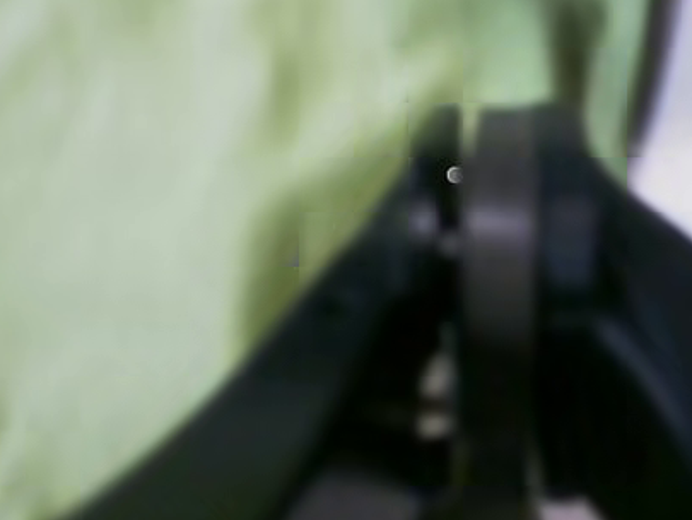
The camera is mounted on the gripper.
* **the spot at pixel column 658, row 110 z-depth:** 158 millimeters
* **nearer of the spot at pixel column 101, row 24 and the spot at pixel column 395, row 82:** The spot at pixel column 395, row 82
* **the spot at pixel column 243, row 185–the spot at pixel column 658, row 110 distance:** 86 millimeters
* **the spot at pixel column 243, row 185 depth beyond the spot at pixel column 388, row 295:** 112 millimeters
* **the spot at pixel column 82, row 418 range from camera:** 213 millimeters
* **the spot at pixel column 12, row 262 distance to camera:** 226 millimeters
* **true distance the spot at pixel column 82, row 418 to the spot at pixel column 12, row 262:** 40 millimeters
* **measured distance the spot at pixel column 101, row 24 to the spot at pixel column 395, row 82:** 75 millimeters
